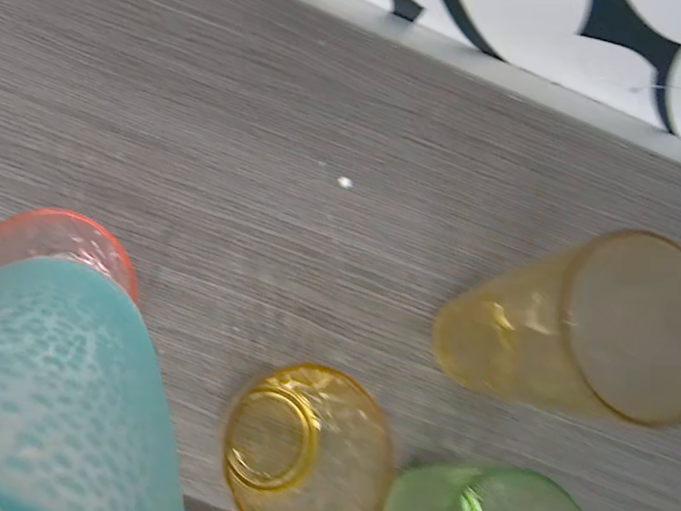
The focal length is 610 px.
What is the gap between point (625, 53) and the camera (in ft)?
1.598

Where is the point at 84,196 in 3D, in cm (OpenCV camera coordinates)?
(-16.6, -3.5, 36.7)

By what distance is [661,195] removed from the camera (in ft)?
1.703

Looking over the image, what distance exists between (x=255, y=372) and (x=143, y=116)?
6.86 inches

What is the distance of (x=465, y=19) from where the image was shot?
1.589 feet

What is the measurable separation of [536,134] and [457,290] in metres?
0.130

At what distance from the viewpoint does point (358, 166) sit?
437 mm

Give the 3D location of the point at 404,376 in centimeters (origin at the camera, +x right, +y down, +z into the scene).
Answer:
(3.6, 7.5, 42.4)

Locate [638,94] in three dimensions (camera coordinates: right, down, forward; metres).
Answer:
(0.214, -0.114, 0.522)

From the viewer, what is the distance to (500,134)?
1.576 ft

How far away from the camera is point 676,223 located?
1.703ft

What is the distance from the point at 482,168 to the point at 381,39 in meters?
0.113

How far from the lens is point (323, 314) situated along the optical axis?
41.1cm

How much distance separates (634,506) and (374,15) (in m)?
0.368

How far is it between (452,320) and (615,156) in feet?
0.646

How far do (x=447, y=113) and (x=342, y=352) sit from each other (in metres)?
0.182

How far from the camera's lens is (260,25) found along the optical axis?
0.429m

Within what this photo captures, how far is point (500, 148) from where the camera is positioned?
1.571ft
